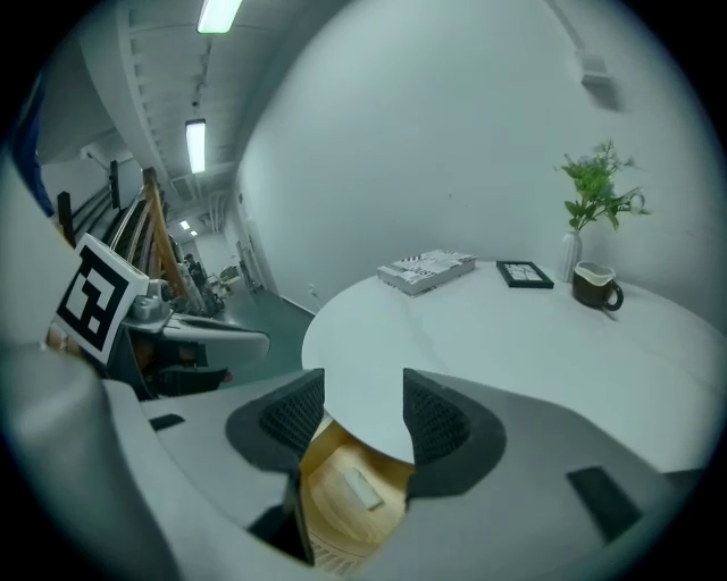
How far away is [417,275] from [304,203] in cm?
103.9

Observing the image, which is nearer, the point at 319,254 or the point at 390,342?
the point at 390,342

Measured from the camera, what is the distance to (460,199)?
48.2cm

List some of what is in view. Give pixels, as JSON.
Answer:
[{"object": "open drawer", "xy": [320, 482]}]

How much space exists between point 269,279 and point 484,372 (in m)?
2.907

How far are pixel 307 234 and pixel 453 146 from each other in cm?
107.7

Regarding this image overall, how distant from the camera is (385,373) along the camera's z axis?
213mm

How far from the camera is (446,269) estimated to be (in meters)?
0.397

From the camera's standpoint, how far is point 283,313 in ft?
6.878

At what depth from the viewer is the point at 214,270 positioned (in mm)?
3315

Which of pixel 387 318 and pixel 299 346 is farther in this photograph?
pixel 299 346

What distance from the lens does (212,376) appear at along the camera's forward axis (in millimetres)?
125

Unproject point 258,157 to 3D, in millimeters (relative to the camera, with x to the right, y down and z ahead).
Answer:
(-1080, -1350, 1329)

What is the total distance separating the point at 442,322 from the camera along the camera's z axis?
282 millimetres

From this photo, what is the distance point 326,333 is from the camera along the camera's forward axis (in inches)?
12.75

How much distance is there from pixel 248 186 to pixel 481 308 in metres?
2.709

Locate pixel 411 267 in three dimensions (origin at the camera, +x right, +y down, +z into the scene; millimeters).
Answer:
(131, -60, 459)

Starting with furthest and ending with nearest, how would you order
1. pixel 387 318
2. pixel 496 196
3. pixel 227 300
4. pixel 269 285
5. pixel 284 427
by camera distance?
pixel 227 300, pixel 269 285, pixel 496 196, pixel 387 318, pixel 284 427
